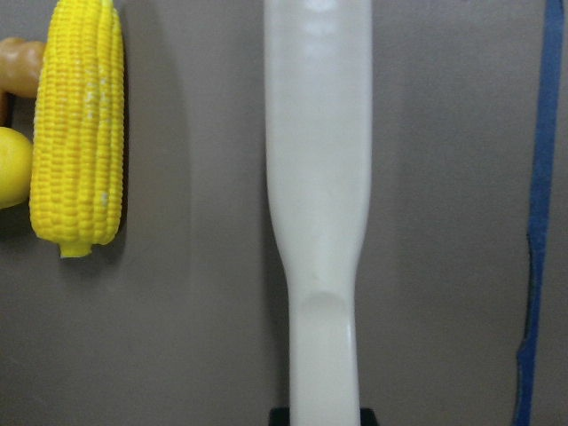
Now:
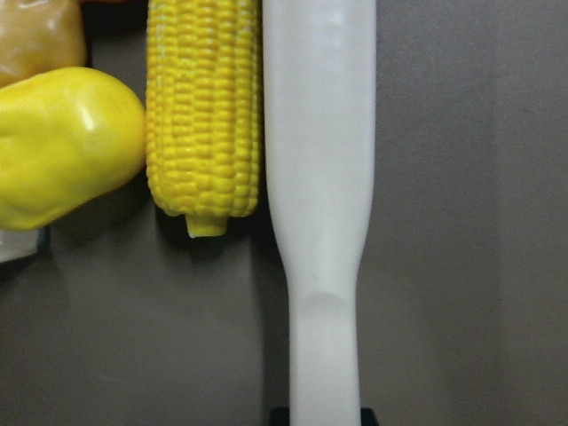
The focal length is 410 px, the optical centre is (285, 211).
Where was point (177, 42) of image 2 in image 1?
[43, 125]
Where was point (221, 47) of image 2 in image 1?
[70, 129]
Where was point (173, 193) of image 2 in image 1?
[38, 226]
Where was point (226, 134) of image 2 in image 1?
[71, 186]
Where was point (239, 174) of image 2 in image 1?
[81, 213]
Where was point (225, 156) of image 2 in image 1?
[70, 201]
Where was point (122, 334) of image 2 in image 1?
[28, 327]
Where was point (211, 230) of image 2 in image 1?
[72, 252]
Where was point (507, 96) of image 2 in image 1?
hidden
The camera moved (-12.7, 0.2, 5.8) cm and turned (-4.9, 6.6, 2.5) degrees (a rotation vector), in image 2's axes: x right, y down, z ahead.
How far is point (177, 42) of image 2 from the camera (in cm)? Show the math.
Same point in image 1: (43, 125)
Lens distortion: small
Corrected for the turn = (43, 125) rotated by (4.9, -6.6, -2.5) degrees = (-37, 92)
Disparity in x = -37 - 177 = -214 px
Pixels from centre = -37 - 285 = -322 px
Depth = (focal length × move right - pixels from centre × move ahead) / disparity = (410 × (-12.7) - (-322) × 5.8) / (-214) = (-5207 - (-1867.6)) / (-214) = -3339.4 / (-214) = 15.6 cm
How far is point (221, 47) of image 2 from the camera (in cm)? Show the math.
Same point in image 1: (70, 129)
Lens distortion: small
Corrected for the turn = (70, 129) rotated by (4.9, -6.6, -2.5) degrees = (-5, 96)
Disparity in x = -5 - 221 = -226 px
Pixels from centre = -5 - 285 = -290 px
Depth = (focal length × move right - pixels from centre × move ahead) / disparity = (410 × (-12.7) - (-290) × 5.8) / (-226) = (-5207 - (-1682)) / (-226) = -3525 / (-226) = 15.6 cm
